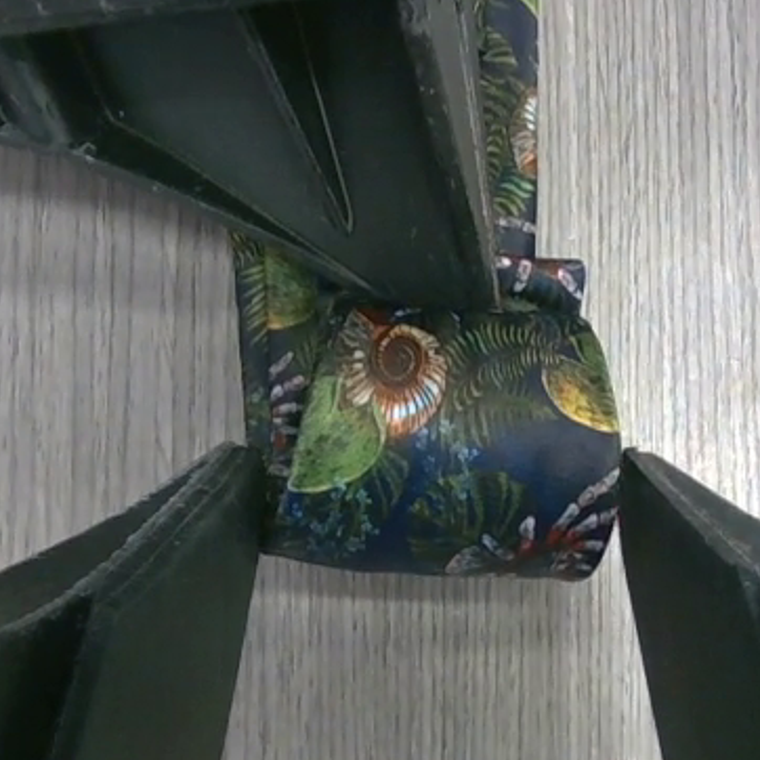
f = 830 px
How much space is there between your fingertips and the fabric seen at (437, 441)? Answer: 0.8 in
